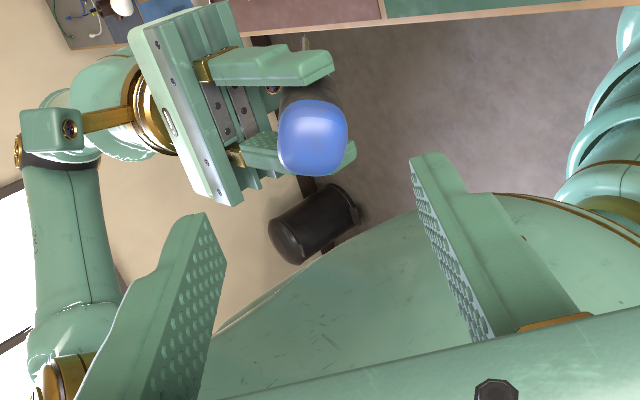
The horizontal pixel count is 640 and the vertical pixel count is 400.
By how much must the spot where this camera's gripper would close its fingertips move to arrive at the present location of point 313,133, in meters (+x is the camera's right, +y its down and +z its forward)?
(-0.001, -0.031, 0.053)

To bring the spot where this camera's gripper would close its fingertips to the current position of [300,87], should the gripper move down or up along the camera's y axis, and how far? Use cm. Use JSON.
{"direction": "up", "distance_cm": 5.5}

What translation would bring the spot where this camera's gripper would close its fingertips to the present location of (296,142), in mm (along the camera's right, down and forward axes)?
(-8, -27, 55)

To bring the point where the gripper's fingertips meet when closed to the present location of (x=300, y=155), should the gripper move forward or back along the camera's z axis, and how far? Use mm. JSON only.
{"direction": "forward", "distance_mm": 57}

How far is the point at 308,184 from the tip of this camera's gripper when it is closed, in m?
2.402

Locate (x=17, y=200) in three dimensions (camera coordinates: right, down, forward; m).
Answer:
(-1.059, 0.002, 1.770)

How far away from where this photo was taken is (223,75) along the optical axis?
0.263 meters

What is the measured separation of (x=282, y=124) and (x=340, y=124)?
0.024m

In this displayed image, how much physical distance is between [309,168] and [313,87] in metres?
0.041

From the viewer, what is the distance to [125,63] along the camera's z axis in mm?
354

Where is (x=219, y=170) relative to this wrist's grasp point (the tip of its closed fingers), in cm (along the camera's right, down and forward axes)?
(-5.7, -2.1, 14.5)

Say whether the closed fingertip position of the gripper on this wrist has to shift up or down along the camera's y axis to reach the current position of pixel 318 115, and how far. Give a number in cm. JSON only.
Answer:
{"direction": "up", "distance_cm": 3.8}

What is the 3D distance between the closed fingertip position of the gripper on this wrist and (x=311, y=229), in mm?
2117

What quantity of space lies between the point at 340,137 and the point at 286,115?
0.024 meters

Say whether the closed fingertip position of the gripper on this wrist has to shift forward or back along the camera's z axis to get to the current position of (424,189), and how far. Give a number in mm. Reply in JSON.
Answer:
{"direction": "back", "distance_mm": 26}

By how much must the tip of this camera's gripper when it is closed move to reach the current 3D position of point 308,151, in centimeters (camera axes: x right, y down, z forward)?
(-0.3, -2.4, 5.7)

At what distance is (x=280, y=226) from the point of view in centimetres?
224.7

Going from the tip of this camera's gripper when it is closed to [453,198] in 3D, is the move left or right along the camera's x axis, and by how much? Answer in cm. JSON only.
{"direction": "right", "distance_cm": 3.3}

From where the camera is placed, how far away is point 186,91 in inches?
10.86

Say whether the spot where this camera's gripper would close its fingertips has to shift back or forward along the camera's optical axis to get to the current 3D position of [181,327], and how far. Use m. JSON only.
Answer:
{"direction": "back", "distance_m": 0.039}
